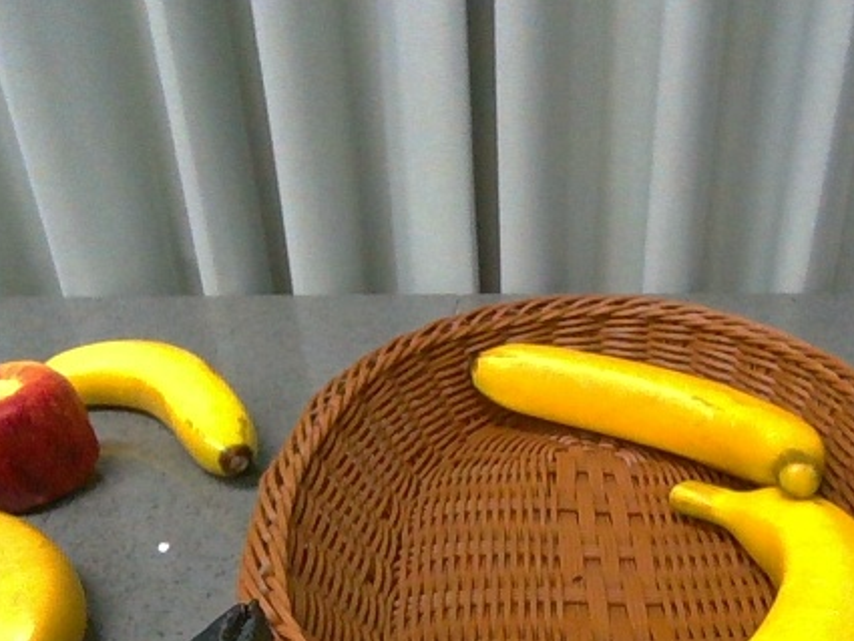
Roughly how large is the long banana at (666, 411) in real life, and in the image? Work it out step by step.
Physical size ~ 17.4 cm
Edge pixels: (480, 354), (823, 459)
Size in pixels = sqrt((823 - 480)**2 + (459 - 354)**2) = 359 px
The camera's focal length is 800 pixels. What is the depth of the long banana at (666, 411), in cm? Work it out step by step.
Depth = focal length * physical size / size in pixels = 800 * 17.4 / 359 = 38.8 cm
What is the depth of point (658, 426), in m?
0.387
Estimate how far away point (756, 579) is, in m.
0.326
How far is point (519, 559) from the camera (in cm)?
33.9
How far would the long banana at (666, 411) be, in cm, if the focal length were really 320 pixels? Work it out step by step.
Depth = focal length * physical size / size in pixels = 320 * 17.4 / 359 = 15.5 cm
